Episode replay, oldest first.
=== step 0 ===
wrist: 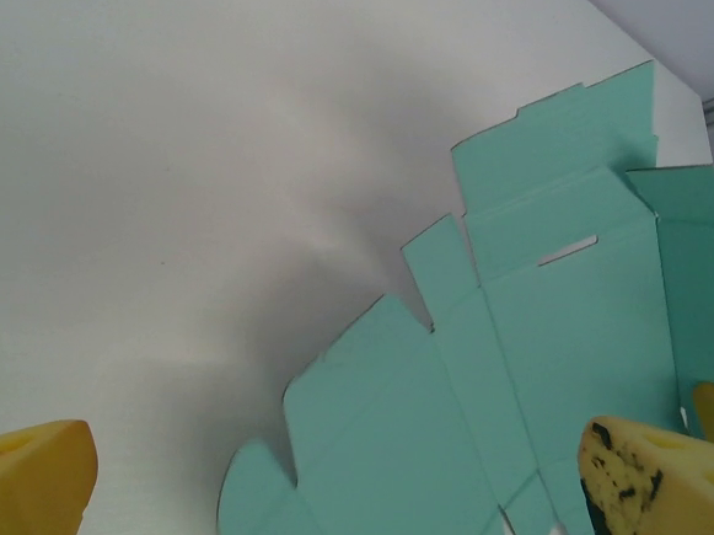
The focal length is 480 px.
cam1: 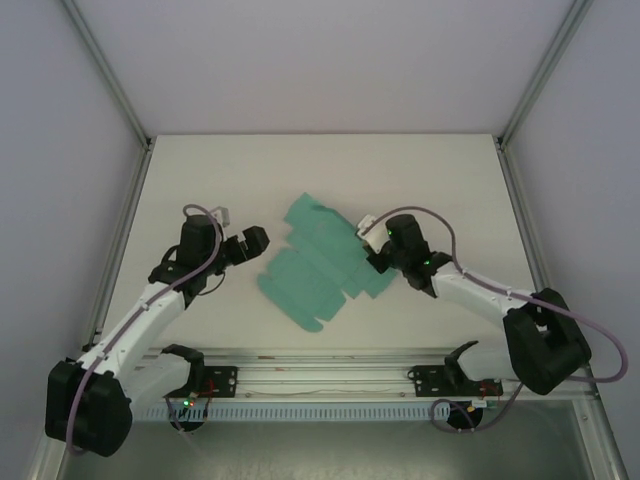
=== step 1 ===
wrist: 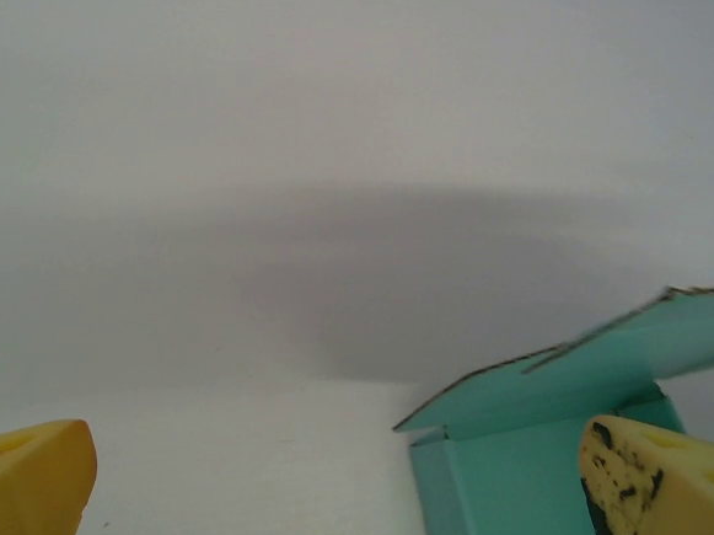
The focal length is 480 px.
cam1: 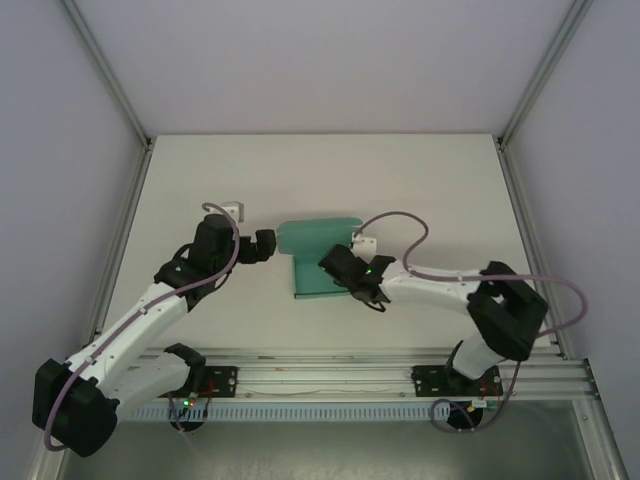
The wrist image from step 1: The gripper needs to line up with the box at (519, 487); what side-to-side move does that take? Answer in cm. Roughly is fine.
right 10 cm
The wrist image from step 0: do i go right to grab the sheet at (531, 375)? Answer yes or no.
yes
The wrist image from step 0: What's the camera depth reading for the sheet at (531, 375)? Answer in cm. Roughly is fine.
27 cm
